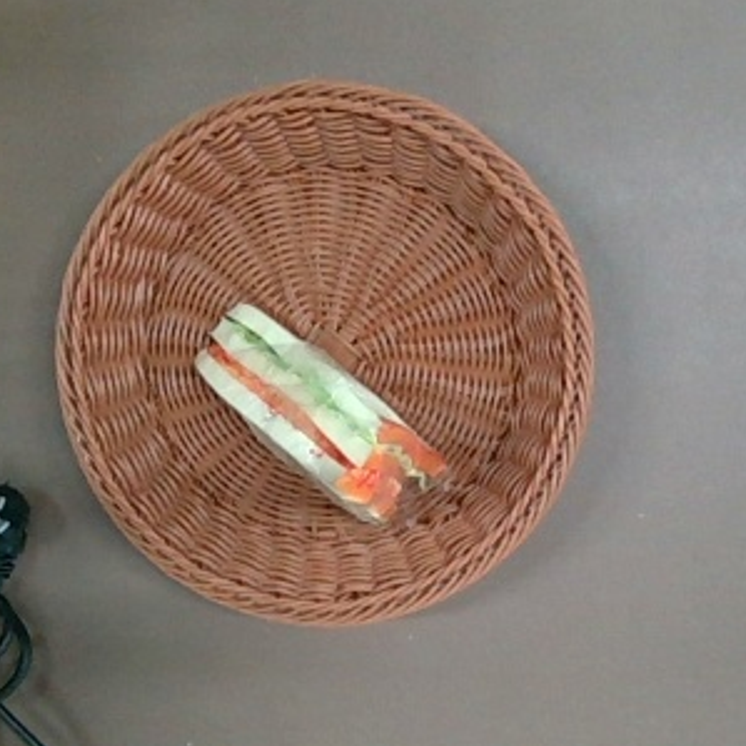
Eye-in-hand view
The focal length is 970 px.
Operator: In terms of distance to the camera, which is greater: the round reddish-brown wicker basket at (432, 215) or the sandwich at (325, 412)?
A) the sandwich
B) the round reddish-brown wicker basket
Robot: B) the round reddish-brown wicker basket
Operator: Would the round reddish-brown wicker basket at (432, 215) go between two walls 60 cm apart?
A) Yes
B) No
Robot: A) Yes
